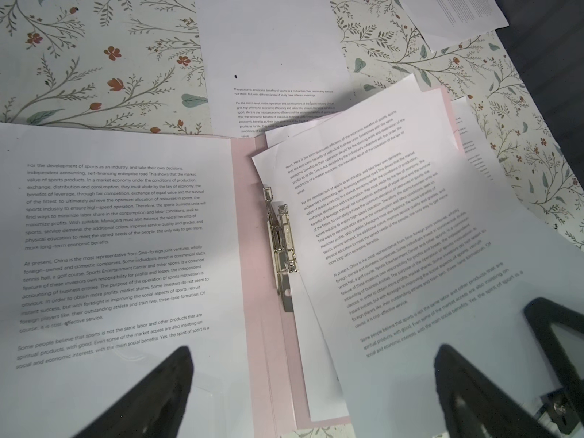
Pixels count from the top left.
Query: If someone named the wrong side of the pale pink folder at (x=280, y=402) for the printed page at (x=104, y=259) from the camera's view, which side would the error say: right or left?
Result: Right.
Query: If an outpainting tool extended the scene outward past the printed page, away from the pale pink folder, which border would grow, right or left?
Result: Left.
